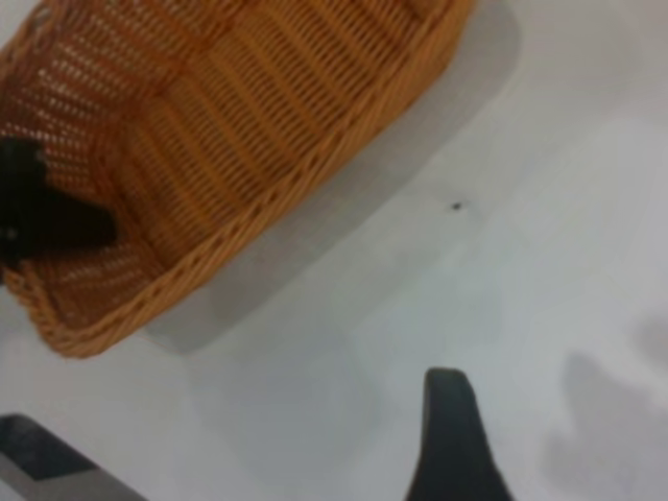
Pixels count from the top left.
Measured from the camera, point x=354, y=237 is 0.37 m away.
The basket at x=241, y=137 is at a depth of 0.41 m.
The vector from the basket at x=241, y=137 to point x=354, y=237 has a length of 0.10 m.
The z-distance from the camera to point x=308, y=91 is 0.39 m.
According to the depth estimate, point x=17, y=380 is 0.47 m from the camera.
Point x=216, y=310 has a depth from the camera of 0.41 m.
